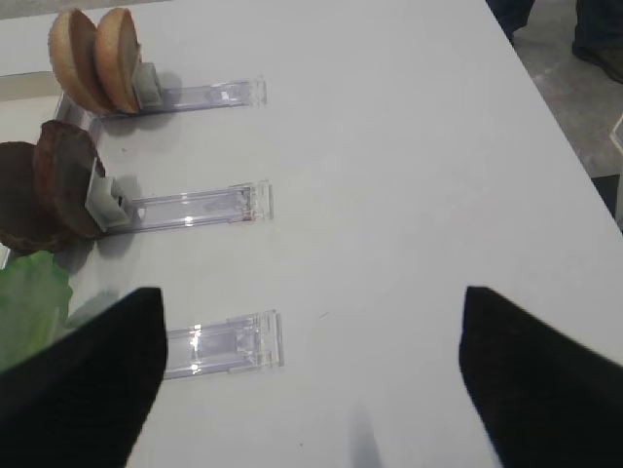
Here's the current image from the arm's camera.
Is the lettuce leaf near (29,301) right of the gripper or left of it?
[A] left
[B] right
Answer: A
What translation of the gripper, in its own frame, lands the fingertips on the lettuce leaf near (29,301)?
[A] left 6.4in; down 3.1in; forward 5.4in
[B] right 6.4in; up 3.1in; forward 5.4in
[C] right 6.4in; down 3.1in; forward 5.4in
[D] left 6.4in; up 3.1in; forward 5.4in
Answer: A
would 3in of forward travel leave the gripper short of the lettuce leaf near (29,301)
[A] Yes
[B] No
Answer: A
